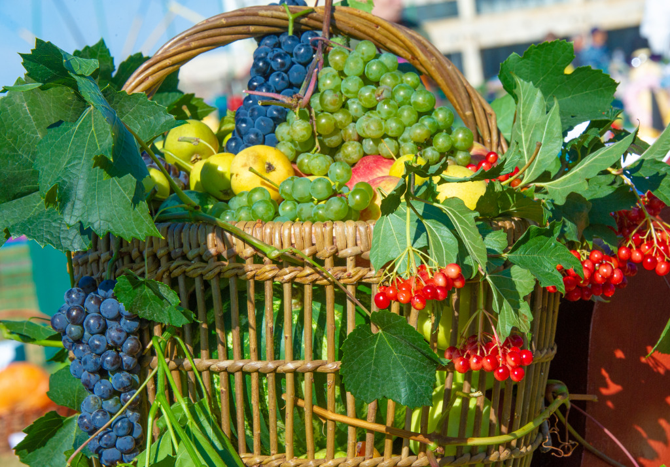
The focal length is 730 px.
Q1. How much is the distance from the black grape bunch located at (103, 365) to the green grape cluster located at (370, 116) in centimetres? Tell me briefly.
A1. Estimated: 37.1cm.

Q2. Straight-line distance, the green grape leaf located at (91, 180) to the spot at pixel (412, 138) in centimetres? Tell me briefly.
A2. Somewhere around 35.0cm.

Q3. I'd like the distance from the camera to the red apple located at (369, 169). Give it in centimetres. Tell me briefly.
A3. 77.6cm or so.

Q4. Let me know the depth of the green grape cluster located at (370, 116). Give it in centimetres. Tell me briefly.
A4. Around 78.5cm.

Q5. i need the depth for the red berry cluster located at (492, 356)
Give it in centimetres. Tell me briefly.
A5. Estimated at 57.3cm.

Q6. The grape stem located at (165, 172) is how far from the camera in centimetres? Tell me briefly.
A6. Roughly 60.8cm from the viewpoint.

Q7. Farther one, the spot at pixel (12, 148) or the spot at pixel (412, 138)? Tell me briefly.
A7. The farther one is the spot at pixel (412, 138).

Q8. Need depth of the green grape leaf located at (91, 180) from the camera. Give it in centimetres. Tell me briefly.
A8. Roughly 55.3cm from the viewpoint.

